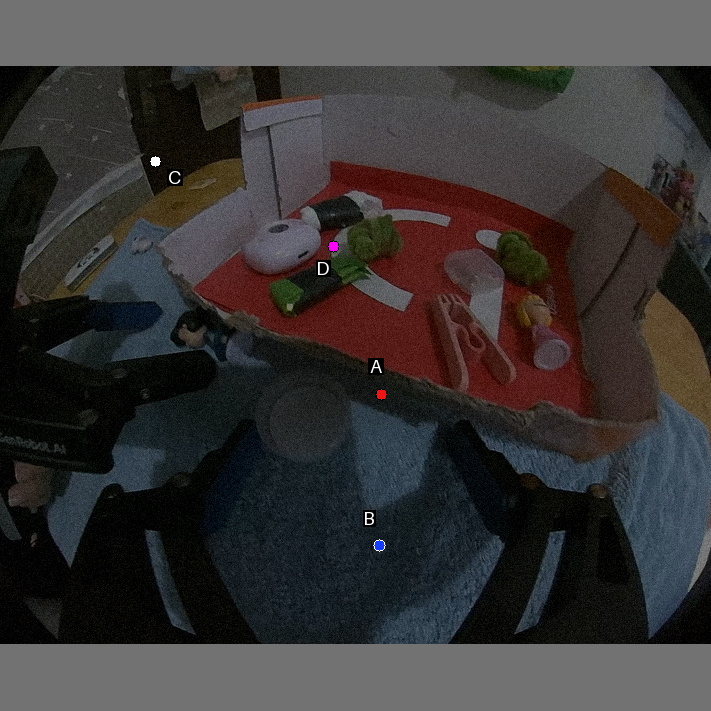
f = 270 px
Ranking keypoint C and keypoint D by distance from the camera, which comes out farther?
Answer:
keypoint C
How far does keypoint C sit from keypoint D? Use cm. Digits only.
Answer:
104.9
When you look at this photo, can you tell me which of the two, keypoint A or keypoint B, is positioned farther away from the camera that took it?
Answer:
keypoint A
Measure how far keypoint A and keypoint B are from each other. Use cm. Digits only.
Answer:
6.9
